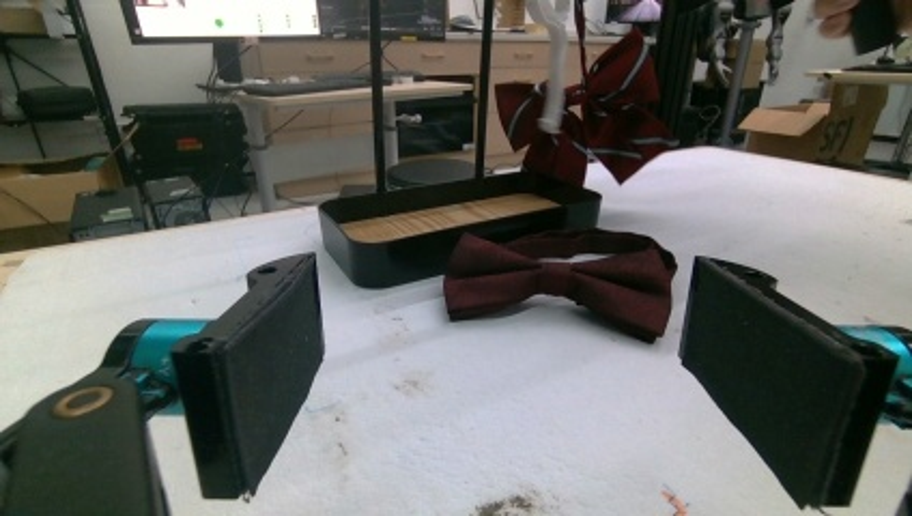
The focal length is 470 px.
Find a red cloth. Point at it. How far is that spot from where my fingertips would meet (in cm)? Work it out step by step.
Where the fingertips would meet: pixel (496, 289), depth ~ 11.4 cm
Red cloth: pixel (618, 284), depth ~ 25.2 cm
Ahead = object depth - fingertip depth = 25.2 - 11.4 = 13.8 cm
Right of the fingertips ~ 7.8 cm
Down from the fingertips ~ 0.7 cm
Distance = sqrt(ahead**2 + right**2 + down**2) = sqrt(13.8**2 + 7.8**2 + 0.7**2) = 15.9 cm
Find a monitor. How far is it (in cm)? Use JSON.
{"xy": [422, 29], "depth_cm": 184.3}
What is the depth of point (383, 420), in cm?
18.6
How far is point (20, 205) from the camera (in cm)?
185.7
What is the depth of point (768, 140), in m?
1.919
